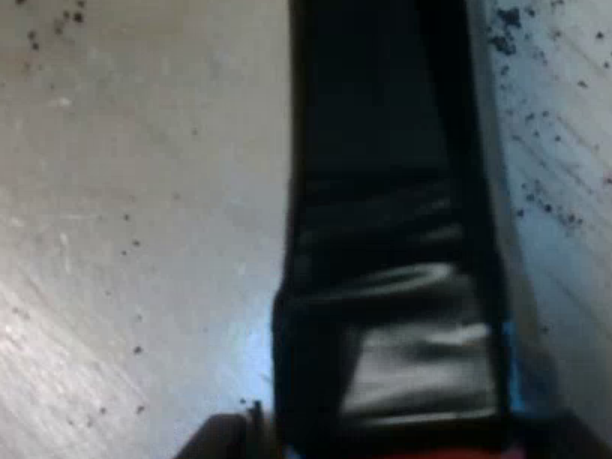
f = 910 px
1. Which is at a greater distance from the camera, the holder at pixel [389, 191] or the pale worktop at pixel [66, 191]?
the pale worktop
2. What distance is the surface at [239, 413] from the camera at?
129 mm
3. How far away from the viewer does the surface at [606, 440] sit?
123 mm
